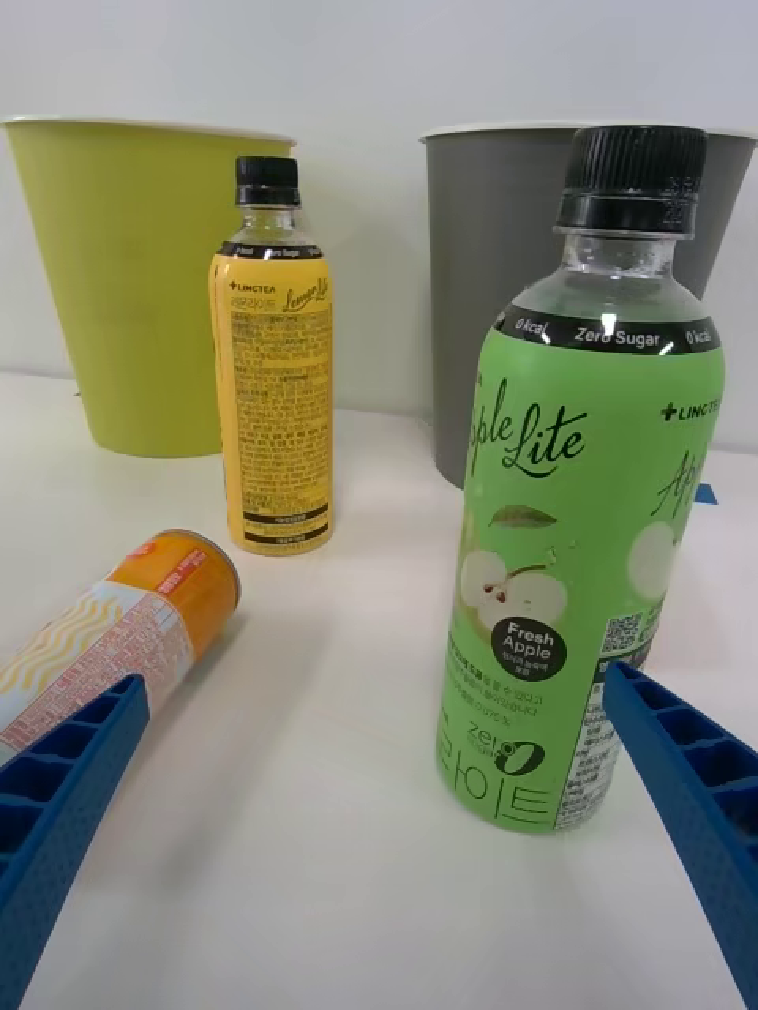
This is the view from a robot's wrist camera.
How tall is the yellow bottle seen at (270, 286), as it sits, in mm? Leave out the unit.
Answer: 202
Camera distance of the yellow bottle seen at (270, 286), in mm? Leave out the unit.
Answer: 294
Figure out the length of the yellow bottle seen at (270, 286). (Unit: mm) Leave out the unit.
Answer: 204
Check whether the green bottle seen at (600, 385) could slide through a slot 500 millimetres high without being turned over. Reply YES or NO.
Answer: YES
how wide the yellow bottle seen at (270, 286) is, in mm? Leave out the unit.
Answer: 59
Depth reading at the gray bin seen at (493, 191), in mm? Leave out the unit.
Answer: 347
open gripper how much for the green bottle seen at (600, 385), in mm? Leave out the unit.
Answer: 59
